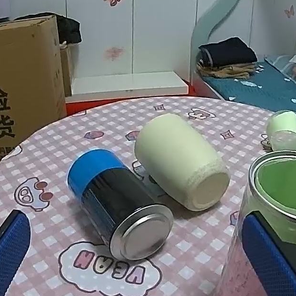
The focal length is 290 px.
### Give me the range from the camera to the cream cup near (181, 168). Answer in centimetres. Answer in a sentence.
Relative to the camera, the cream cup near (181, 168) sits at a depth of 29.5 cm.

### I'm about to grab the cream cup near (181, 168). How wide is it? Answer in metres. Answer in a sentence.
Edge to edge, the cream cup near (181, 168) spans 0.072 m.

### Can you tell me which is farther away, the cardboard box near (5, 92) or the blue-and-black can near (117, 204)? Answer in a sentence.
From the camera's viewpoint, the farther of the cardboard box near (5, 92) and the blue-and-black can near (117, 204) is the cardboard box.

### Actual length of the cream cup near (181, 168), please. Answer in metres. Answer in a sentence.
The span of the cream cup near (181, 168) along its longest direction is 0.123 m.

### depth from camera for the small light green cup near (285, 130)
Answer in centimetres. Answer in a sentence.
Measured from the camera, the small light green cup near (285, 130) is 38.4 cm away.

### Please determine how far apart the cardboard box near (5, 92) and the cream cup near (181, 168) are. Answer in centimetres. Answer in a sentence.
The real-world distance between the cardboard box near (5, 92) and the cream cup near (181, 168) is approximately 95.6 cm.

